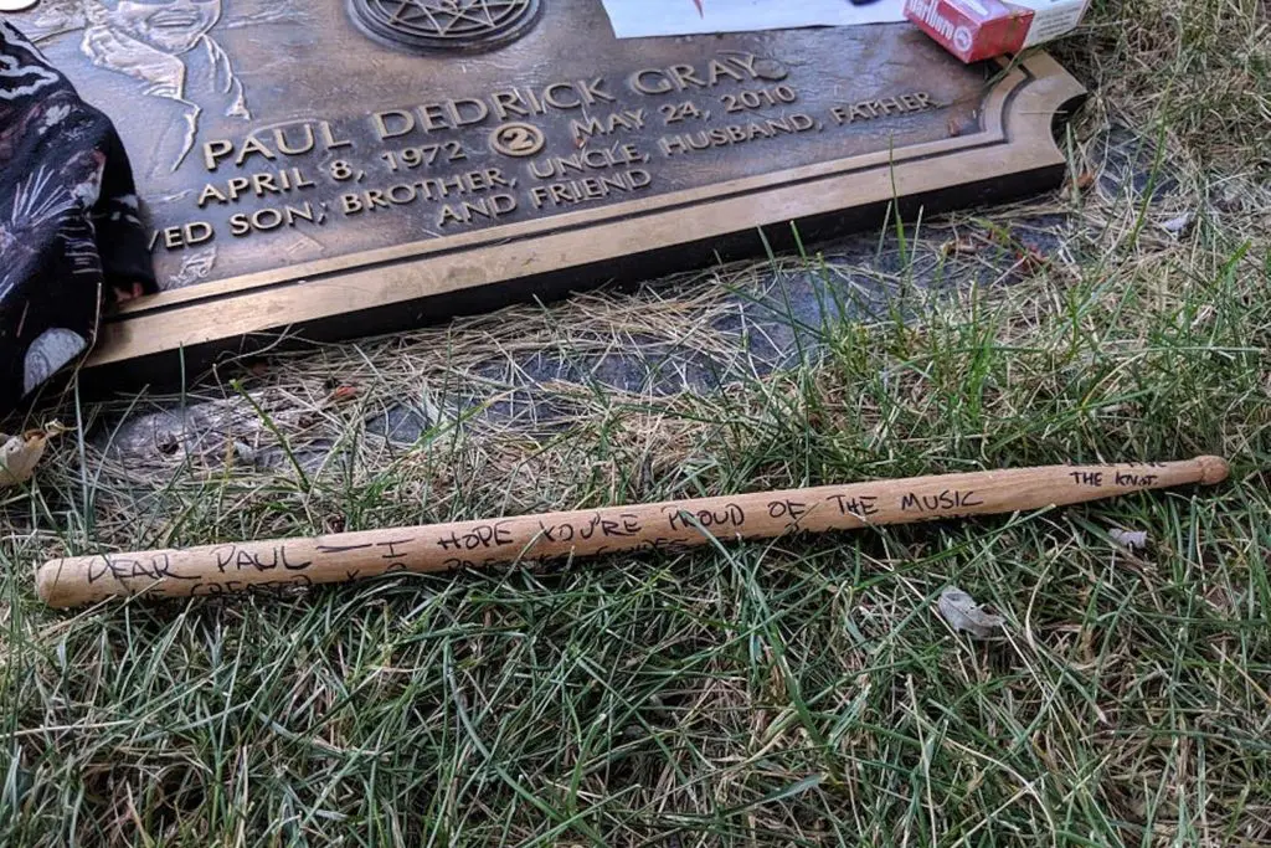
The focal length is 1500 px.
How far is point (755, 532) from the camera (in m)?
0.511
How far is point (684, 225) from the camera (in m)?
0.595
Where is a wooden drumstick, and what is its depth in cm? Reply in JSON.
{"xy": [605, 528], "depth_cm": 50.6}
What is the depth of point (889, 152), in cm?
62.2
